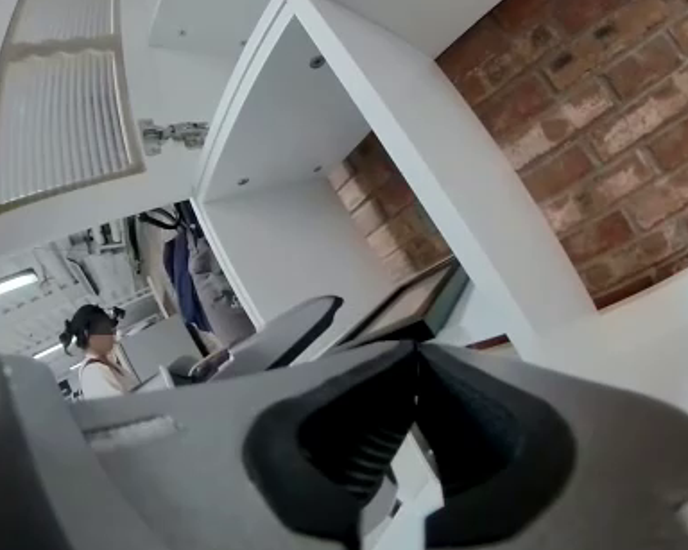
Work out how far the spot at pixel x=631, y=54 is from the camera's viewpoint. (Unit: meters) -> 0.146m
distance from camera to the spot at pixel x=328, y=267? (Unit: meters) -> 0.418m
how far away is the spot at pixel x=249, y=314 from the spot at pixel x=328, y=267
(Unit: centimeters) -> 13.0cm
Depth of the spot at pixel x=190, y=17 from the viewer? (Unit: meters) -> 0.333m
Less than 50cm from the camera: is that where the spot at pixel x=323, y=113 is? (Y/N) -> Y
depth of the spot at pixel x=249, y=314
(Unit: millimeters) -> 354mm
